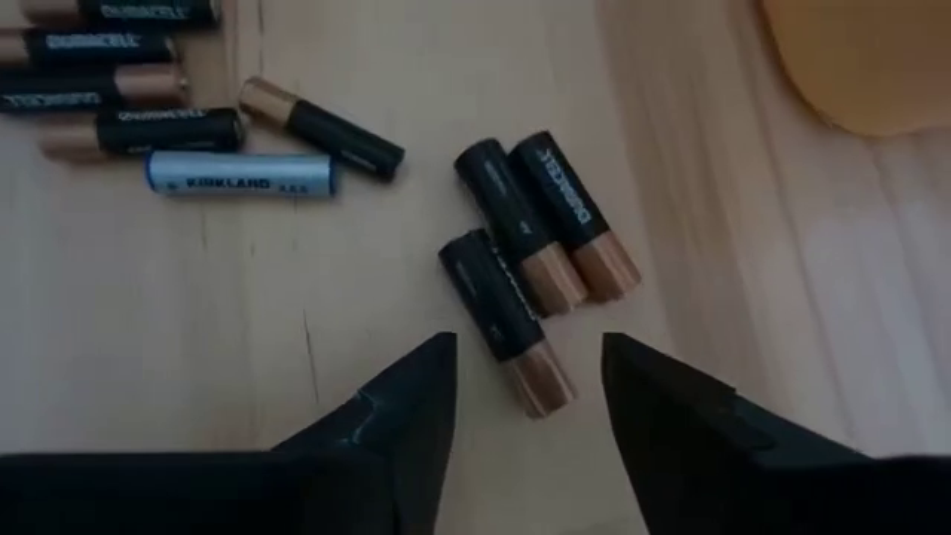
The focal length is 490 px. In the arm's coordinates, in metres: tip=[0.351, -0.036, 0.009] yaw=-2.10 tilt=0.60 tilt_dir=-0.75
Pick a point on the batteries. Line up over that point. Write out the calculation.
Batteries: at (513, 240)
Spot straight below the gripper: (519, 355)
Gap right in the picture ≈ -0.001 m
Gap up in the picture ≈ 0.028 m
Picture right, in the arm's axes = (cos(yaw), sin(yaw)) = (cos(-2.10), sin(-2.10)) = (-0.505, -0.863)
Picture up, in the arm's axes = (-sin(yaw), cos(yaw)) = (0.863, -0.505)
Move = gap right · picture right + gap up · picture up = -0.001 · (-0.505, -0.863) + 0.028 · (0.863, -0.505) = (0.025, -0.013) m
Target = tip + move = (0.351, -0.036) + (0.025, -0.013) = (0.376, -0.049) m
Distance to move = √(0.025² + (-0.013)²) = 0.028 m
Lined up to begin with (within 0.02 m)? 0.028 ≥ 0.02, so no
